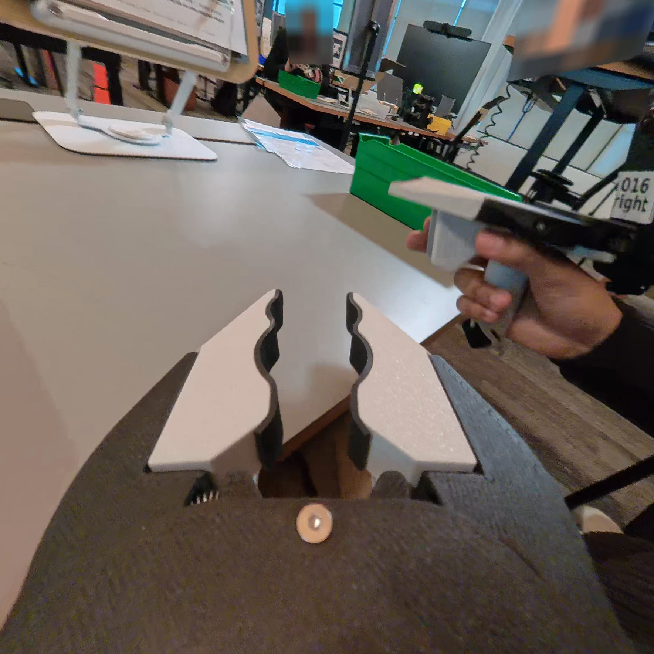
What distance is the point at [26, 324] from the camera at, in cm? 18.5 cm.
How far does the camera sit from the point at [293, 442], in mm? 191 mm.
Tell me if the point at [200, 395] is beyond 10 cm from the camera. No.
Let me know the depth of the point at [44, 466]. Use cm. 13.8 cm.
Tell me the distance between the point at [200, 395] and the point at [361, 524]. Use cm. 5.0 cm.
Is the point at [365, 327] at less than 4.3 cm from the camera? No.
